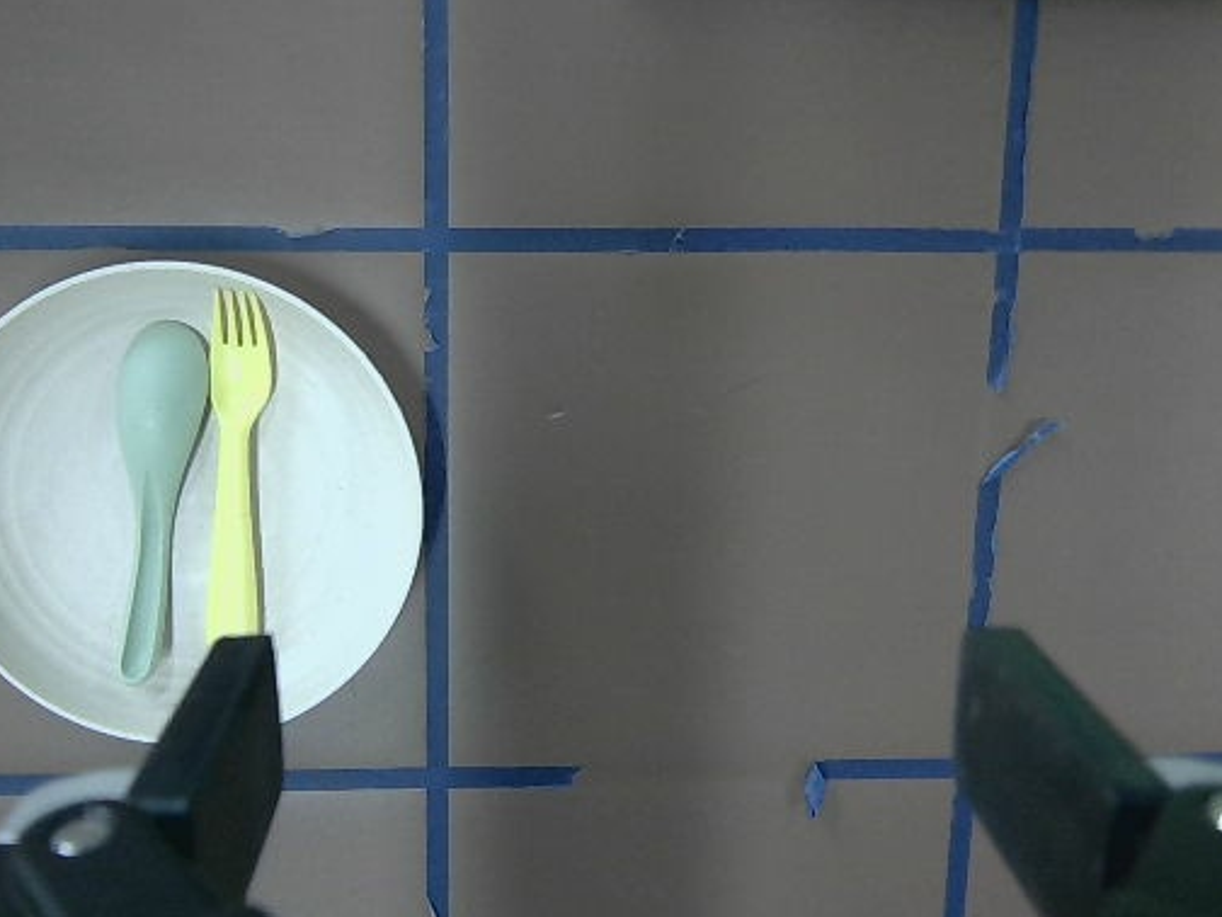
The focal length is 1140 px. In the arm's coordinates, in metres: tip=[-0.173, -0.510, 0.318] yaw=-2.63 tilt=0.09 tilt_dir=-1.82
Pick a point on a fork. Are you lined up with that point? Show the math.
Fork: pixel (241, 367)
Spot straight below the gripper: (531, 376)
Offset right in the picture ~ -0.116 m
Offset up in the picture ~ 0.008 m
Picture right, in the arm's axes = (cos(yaw), sin(yaw)) = (cos(-2.63), sin(-2.63)) = (-0.872, -0.490)
Picture up, in the arm's axes = (-sin(yaw), cos(yaw)) = (0.490, -0.872)
Move = offset right * picture right + offset up * picture up = -0.116 * (-0.872, -0.490) + 0.008 * (0.490, -0.872) = (0.105, 0.050) m
Target = tip + move = (-0.173, -0.510) + (0.105, 0.050) = (-0.068, -0.460) m
Distance to move = sqrt(0.105**2 + 0.050**2) = 0.116 m
Lined up (within 0.02 m)? 0.116 >= 0.02, so no
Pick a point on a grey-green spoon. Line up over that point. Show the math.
Grey-green spoon: pixel (161, 391)
Spot straight below the gripper: (531, 376)
Offset right in the picture ~ -0.148 m
Offset up in the picture ~ -0.002 m
Picture right, in the arm's axes = (cos(yaw), sin(yaw)) = (cos(-2.63), sin(-2.63)) = (-0.872, -0.490)
Picture up, in the arm's axes = (-sin(yaw), cos(yaw)) = (0.490, -0.872)
Move = offset right * picture right + offset up * picture up = -0.148 * (-0.872, -0.490) + (-0.002) * (0.490, -0.872) = (0.128, 0.074) m
Target = tip + move = (-0.173, -0.510) + (0.128, 0.074) = (-0.045, -0.436) m
Distance to move = sqrt(0.128**2 + 0.074**2) = 0.148 m
Lined up already (within 0.02 m)? 0.148 >= 0.02, so no
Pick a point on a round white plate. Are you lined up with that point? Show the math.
Round white plate: pixel (25, 496)
Spot straight below the gripper: (531, 376)
Offset right in the picture ~ -0.210 m
Offset up in the picture ~ -0.046 m
Picture right, in the arm's axes = (cos(yaw), sin(yaw)) = (cos(-2.63), sin(-2.63)) = (-0.872, -0.490)
Picture up, in the arm's axes = (-sin(yaw), cos(yaw)) = (0.490, -0.872)
Move = offset right * picture right + offset up * picture up = -0.210 * (-0.872, -0.490) + (-0.046) * (0.490, -0.872) = (0.161, 0.143) m
Target = tip + move = (-0.173, -0.510) + (0.161, 0.143) = (-0.012, -0.367) m
Distance to move = sqrt(0.161**2 + 0.143**2) = 0.215 m
Lined up (within 0.02 m)? 0.215 >= 0.02, so no
